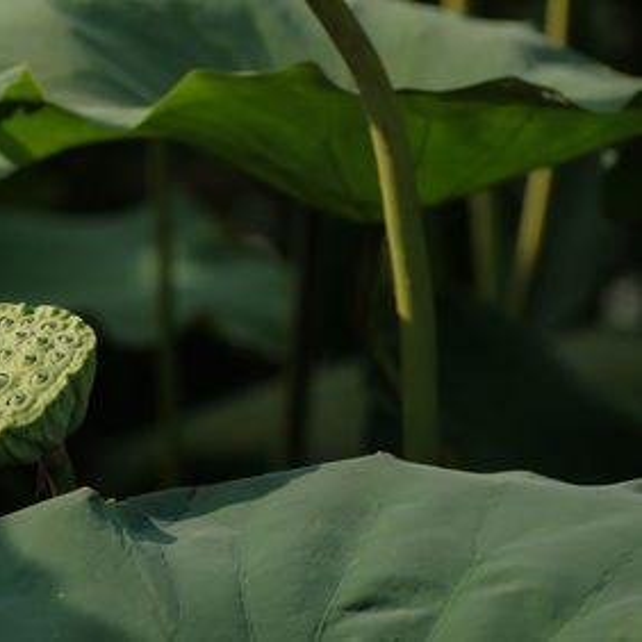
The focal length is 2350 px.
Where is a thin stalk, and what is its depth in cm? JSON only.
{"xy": [167, 310], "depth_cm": 174.2}
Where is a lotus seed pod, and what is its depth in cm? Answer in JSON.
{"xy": [7, 381], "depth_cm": 107.0}
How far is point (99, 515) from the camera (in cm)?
108.5
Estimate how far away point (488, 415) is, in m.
1.460
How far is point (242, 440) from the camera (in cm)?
193.7
